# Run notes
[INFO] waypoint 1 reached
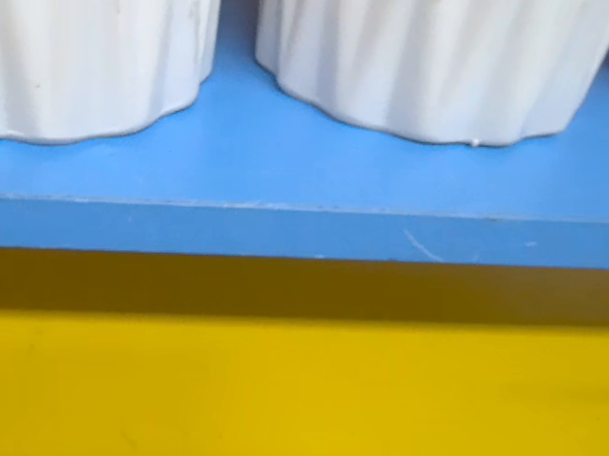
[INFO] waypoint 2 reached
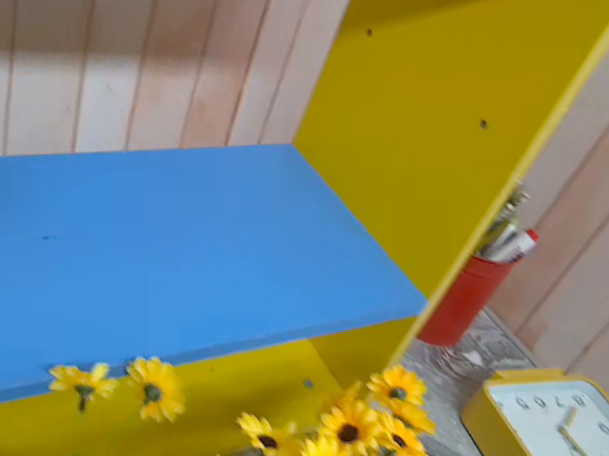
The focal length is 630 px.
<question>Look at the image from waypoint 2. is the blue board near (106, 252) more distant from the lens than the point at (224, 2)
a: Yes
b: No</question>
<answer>b</answer>
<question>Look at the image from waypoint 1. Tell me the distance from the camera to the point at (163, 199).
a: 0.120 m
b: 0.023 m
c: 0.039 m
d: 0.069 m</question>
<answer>a</answer>
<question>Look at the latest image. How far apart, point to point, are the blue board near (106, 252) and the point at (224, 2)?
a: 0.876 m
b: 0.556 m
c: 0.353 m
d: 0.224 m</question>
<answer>c</answer>
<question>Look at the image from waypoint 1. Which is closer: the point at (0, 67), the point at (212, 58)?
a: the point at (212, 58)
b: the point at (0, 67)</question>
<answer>b</answer>
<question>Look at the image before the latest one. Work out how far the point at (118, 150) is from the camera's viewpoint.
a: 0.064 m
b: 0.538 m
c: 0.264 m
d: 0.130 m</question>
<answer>d</answer>
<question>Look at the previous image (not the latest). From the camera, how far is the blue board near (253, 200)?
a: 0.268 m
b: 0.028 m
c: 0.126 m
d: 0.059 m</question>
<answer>c</answer>
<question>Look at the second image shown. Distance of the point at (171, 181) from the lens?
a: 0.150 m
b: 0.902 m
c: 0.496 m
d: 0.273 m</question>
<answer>c</answer>
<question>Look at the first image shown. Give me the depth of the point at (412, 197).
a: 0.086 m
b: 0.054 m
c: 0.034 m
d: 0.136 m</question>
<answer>d</answer>
